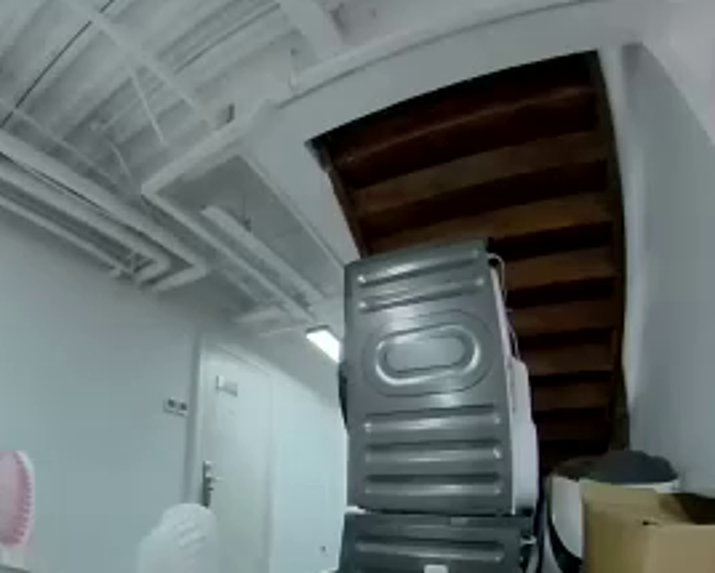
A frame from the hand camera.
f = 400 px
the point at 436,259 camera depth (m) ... 1.4
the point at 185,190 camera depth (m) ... 2.2
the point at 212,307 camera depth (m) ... 3.0
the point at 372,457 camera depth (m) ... 1.2
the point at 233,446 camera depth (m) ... 2.8
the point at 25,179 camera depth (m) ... 1.5
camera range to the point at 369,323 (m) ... 1.4
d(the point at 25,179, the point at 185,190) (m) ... 0.9
